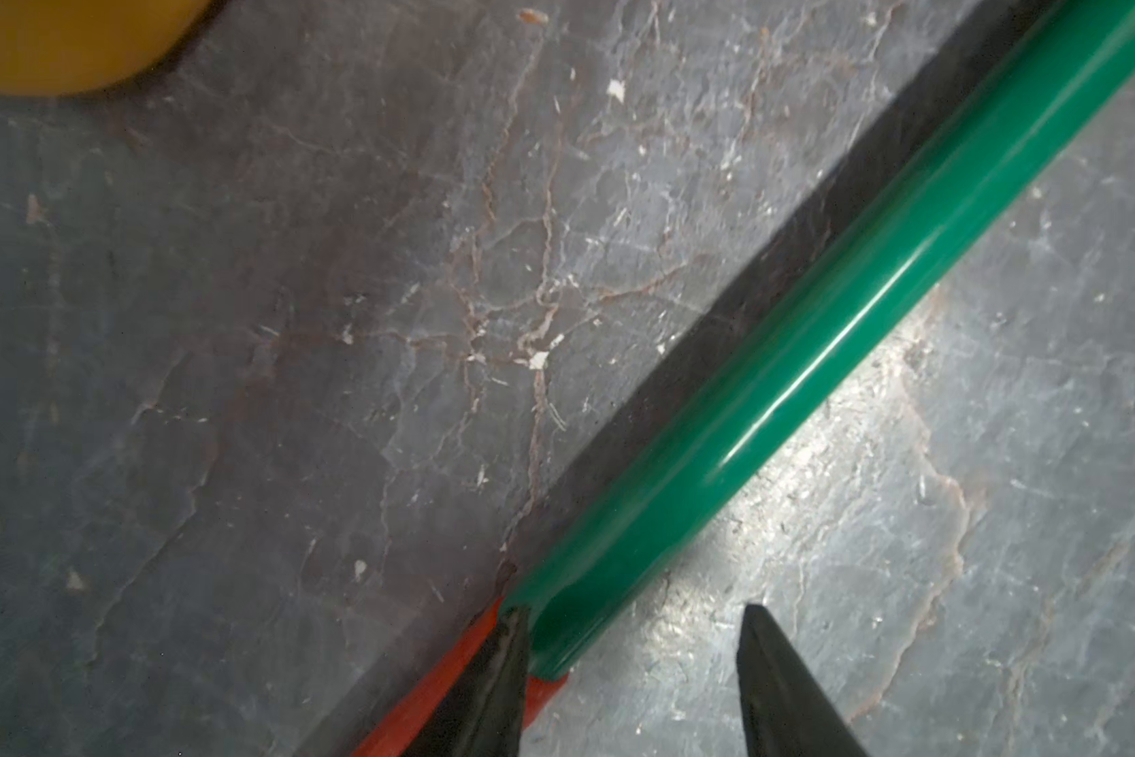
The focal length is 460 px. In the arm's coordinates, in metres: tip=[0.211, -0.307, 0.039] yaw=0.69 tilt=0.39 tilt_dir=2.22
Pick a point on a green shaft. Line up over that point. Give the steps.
Green shaft: pixel (1069, 66)
Where the gripper would land: (629, 575)
Gap right in the picture ≈ 0.086 m
Gap up in the picture ≈ 0.108 m
Picture right, in the arm's axes = (cos(yaw), sin(yaw)) = (cos(0.69), sin(0.69)) = (0.771, 0.637)
Picture up, in the arm's axes = (-sin(yaw), cos(yaw)) = (-0.637, 0.771)
Move = gap right × picture right + gap up × picture up = 0.086 × (0.771, 0.637) + 0.108 × (-0.637, 0.771) = (-0.002, 0.138) m
Target = tip + move = (0.211, -0.307) + (-0.002, 0.138) = (0.209, -0.169) m
Distance to move = √((-0.002)² + 0.138²) = 0.138 m
Lined up before moving (within 0.02 m)? 0.138 ≥ 0.02, so no
